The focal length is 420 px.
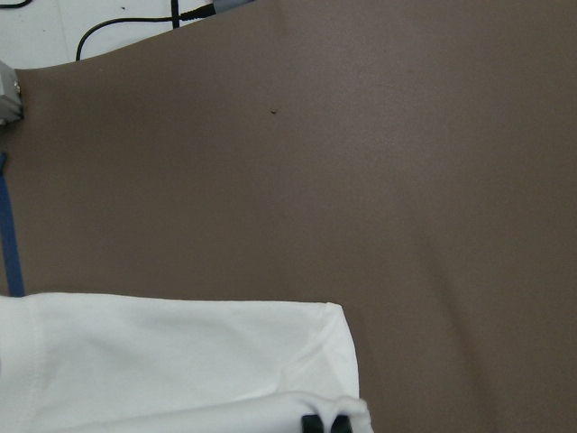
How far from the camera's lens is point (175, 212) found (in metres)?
0.261

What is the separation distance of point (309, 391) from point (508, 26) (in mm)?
249

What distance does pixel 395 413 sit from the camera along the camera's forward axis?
22.4 centimetres

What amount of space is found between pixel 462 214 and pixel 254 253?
0.404 feet

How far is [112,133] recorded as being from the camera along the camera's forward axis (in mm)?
275

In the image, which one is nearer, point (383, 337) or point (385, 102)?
point (383, 337)

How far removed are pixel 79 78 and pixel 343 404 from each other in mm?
263

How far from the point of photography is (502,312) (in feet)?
0.746

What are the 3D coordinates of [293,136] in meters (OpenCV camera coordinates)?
(0.002, -0.049, 0.261)

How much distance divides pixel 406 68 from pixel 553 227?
0.416ft

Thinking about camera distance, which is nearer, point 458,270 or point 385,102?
point 458,270

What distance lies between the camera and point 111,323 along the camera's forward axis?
0.248 m

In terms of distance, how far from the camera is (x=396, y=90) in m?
0.259

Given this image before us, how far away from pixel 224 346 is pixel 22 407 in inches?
4.99

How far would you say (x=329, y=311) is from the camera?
0.765ft

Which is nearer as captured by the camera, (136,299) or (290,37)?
(136,299)

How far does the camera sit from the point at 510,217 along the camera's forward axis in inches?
9.29

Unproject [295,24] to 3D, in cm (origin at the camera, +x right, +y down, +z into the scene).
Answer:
(0.4, -12.6, 27.5)

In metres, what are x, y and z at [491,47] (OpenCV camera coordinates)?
(0.125, -0.104, 0.257)

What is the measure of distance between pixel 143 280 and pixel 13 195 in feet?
0.357

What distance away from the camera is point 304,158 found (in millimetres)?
257
